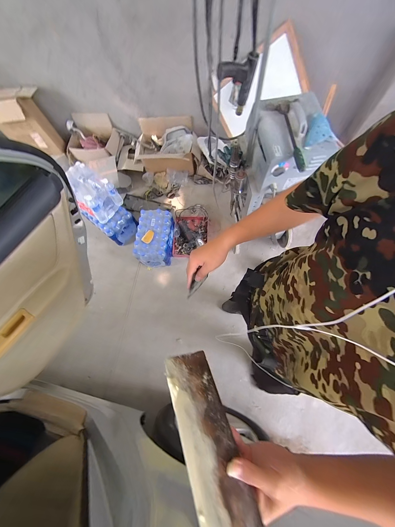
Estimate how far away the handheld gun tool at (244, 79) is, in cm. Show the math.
Edges: (252, 51), (238, 107)
True size across the view ≈ 21.1 cm
Apparent size = √((252 − 238)² + (107 − 51)²) = 58 px
Focal length ≈ 190 px
Distance = focal length × true size ÷ apparent size = 190 × 21.1 ÷ 58 = 69.1 cm
